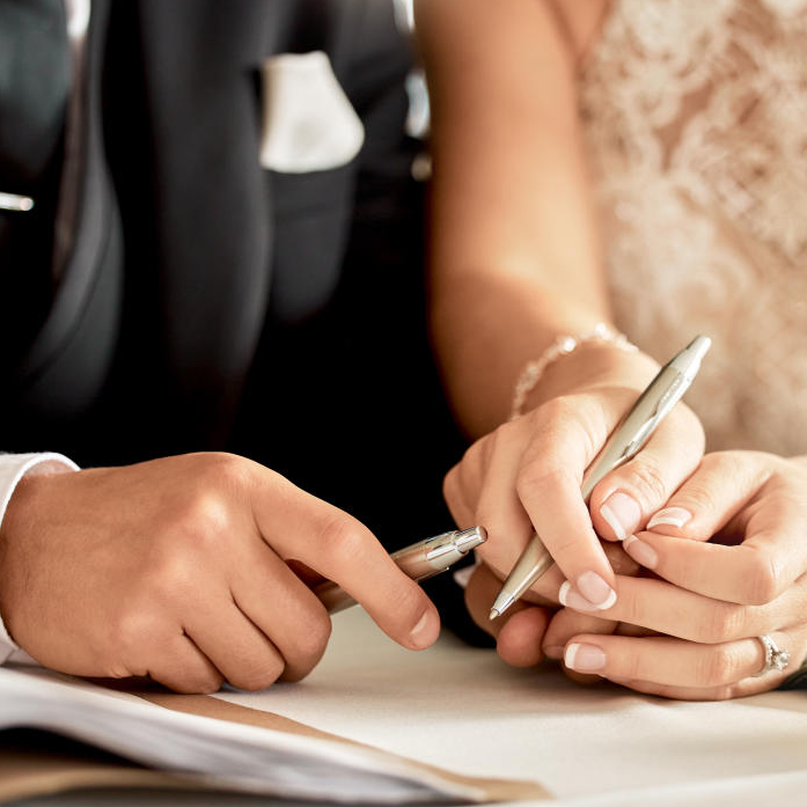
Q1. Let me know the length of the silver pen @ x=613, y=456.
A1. It's about 119 mm long.

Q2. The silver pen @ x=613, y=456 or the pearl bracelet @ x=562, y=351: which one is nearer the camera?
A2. The silver pen is nearer the lens.

